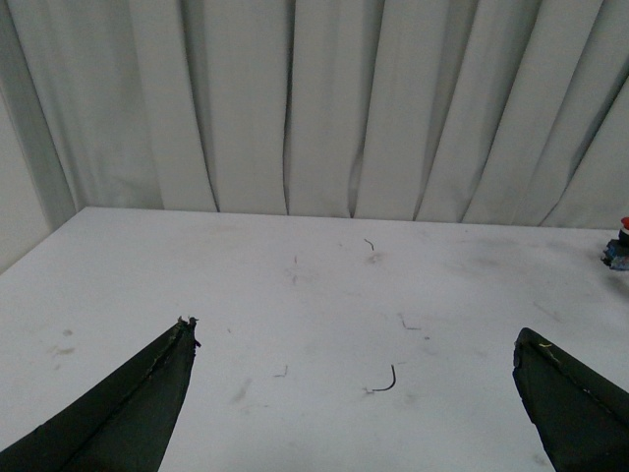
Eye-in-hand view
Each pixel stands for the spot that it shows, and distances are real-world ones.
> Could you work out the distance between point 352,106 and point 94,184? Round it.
roughly 0.46 metres
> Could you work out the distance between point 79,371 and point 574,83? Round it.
roughly 0.72 metres
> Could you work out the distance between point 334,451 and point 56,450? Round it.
roughly 0.32 metres
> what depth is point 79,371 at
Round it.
I'd estimate 0.40 metres.
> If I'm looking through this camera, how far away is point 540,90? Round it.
Maybe 0.54 metres.
